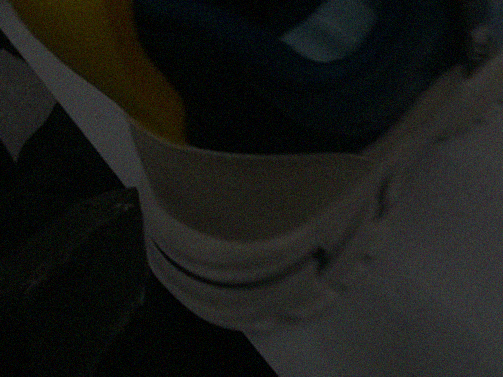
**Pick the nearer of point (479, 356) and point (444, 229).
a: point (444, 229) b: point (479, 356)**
b

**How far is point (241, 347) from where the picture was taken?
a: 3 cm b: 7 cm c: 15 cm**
c

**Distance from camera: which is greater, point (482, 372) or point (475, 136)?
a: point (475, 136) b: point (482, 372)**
a

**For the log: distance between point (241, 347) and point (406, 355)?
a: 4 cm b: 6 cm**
b

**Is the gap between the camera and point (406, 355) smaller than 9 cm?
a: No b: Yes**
a

